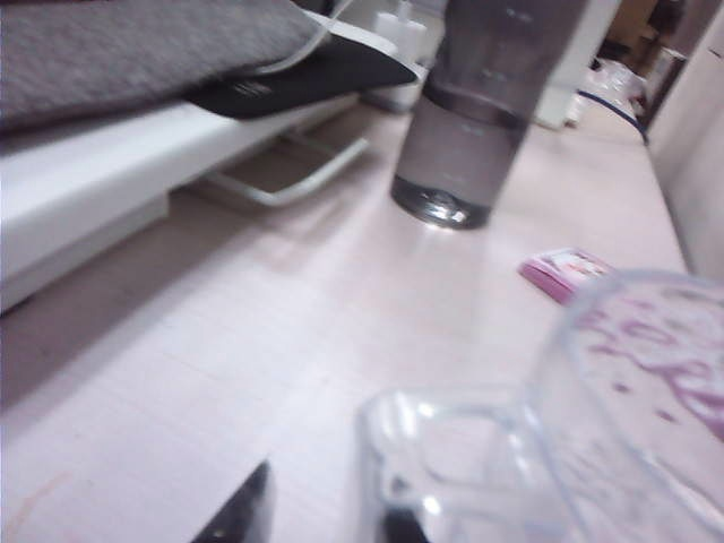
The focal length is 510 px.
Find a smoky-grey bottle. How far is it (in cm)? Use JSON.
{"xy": [501, 50], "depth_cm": 26.4}
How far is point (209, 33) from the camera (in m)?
0.258
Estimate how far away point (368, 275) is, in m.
0.257
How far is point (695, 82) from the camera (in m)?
0.575
